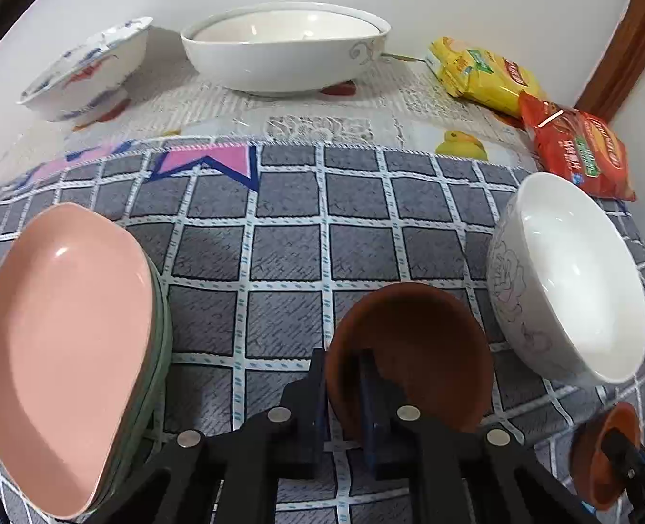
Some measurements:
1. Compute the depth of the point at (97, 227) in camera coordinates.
~11.0 cm.
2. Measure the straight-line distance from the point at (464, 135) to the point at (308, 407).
~24.6 cm.
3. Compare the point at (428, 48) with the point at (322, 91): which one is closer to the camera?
The point at (322, 91).
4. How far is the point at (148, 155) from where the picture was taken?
~17.7 cm.
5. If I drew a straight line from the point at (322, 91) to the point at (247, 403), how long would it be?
~26.0 cm.
